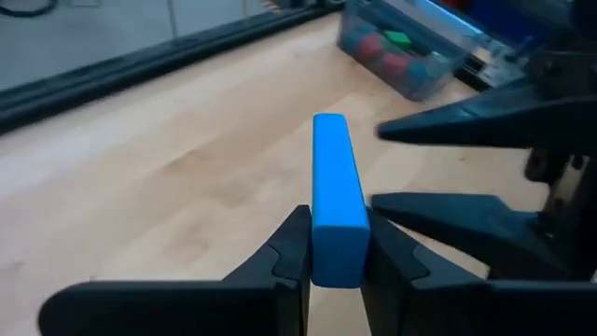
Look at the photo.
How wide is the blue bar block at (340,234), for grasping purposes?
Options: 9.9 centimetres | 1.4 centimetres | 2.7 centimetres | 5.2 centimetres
1.4 centimetres
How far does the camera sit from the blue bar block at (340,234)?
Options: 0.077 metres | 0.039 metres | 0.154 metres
0.077 metres
